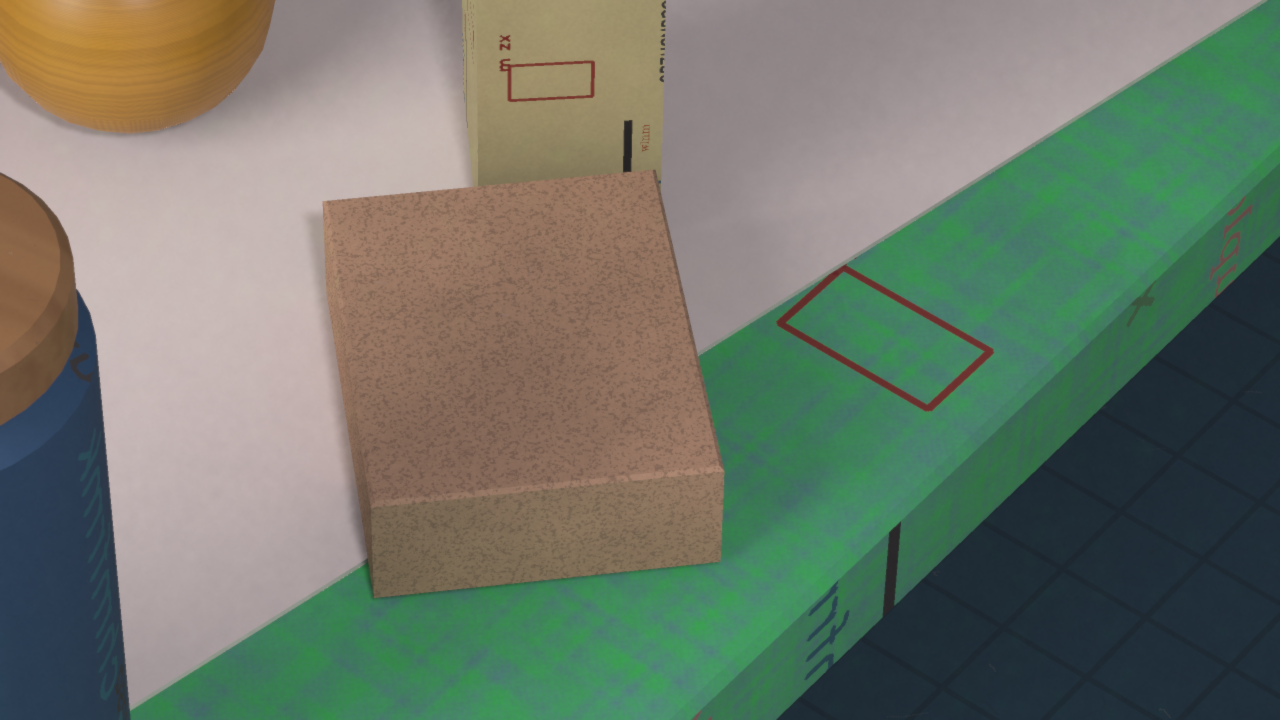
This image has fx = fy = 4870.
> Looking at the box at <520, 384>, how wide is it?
about 6.8 cm
